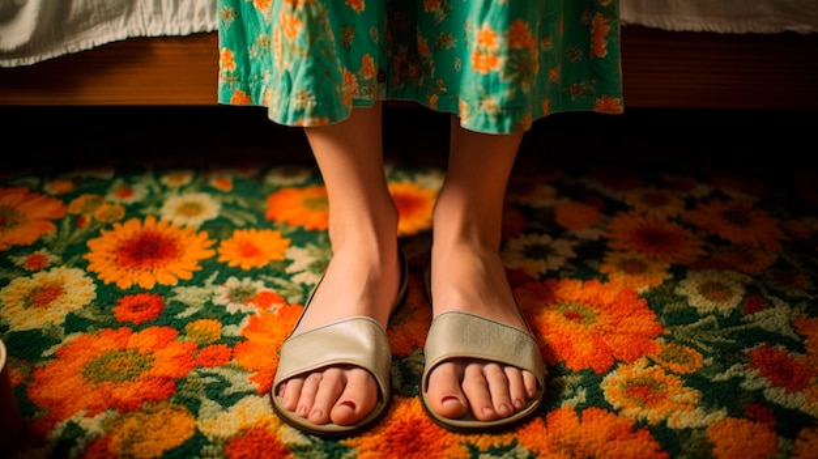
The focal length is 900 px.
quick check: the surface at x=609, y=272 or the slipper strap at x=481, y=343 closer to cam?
the slipper strap at x=481, y=343
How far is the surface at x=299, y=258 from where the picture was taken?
92.3 cm
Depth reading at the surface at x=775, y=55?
94.3 cm
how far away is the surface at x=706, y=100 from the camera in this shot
96.9 cm
